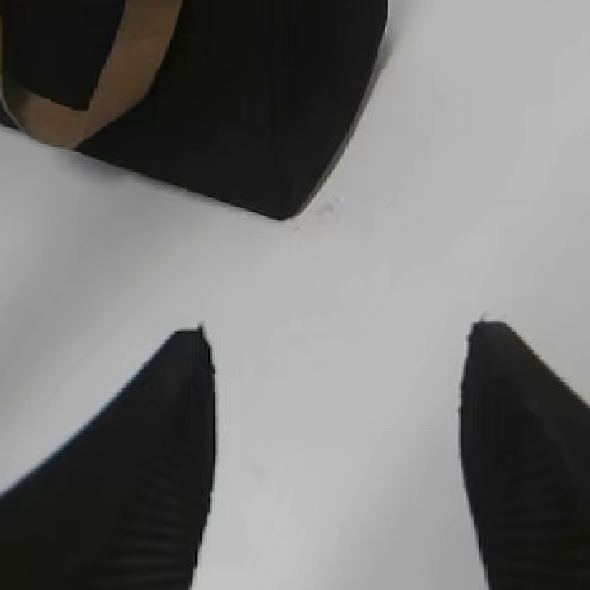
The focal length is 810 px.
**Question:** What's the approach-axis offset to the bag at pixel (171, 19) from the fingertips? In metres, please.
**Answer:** About 0.297 metres

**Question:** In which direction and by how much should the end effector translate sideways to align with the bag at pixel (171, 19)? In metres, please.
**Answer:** Left 0.076 metres

